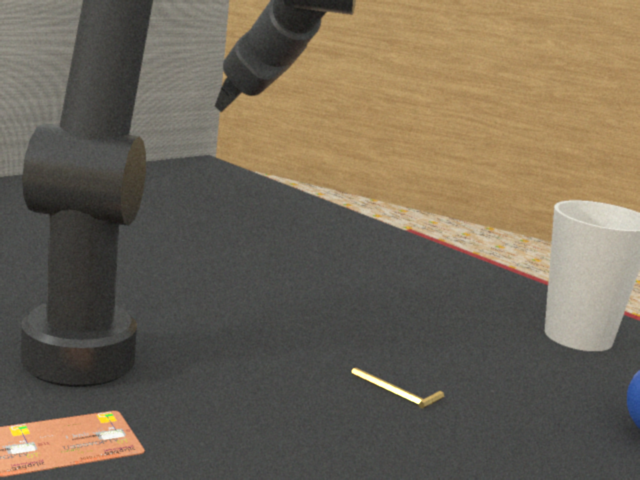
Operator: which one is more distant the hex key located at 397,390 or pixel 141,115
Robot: Pixel 141,115
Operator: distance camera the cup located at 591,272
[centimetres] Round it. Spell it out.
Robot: Eighty centimetres
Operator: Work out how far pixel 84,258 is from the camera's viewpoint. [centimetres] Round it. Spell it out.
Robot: Sixty-five centimetres
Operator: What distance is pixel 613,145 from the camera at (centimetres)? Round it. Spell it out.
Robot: Three hundred ninety-six centimetres
